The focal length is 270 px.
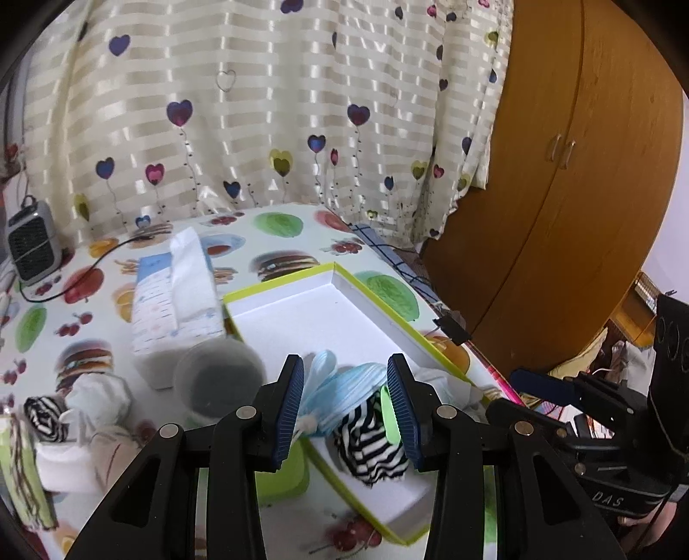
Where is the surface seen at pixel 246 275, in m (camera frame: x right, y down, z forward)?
(-0.132, -0.023, 0.345)

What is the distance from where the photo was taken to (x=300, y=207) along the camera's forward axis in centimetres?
52.4

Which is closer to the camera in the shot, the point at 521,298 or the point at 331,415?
the point at 331,415

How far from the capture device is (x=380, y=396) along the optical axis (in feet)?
0.607

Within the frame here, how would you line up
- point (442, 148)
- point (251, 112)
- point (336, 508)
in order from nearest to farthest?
point (336, 508) < point (251, 112) < point (442, 148)

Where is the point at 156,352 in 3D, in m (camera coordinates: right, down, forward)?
(-0.146, 0.047, 0.165)

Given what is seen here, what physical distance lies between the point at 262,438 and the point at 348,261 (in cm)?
34.9

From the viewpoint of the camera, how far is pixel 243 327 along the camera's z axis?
27.2cm

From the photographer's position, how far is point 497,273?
0.862 meters

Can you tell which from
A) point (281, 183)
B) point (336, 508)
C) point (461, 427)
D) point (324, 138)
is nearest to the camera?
point (461, 427)

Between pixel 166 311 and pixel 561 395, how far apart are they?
1.012ft

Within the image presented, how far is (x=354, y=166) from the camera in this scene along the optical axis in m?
0.721

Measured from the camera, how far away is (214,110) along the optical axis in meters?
0.416

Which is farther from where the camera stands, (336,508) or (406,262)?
(406,262)

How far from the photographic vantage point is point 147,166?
40.3 centimetres

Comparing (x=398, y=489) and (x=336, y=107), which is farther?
(x=336, y=107)

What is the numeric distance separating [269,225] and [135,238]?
0.265 metres

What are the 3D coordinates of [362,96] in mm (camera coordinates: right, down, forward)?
(50, -528, 570)

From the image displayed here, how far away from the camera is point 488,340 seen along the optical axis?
956 millimetres

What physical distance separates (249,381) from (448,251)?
3.328ft

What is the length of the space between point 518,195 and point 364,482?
3.031 ft

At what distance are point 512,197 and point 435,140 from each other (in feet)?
1.081

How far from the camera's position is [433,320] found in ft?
1.113
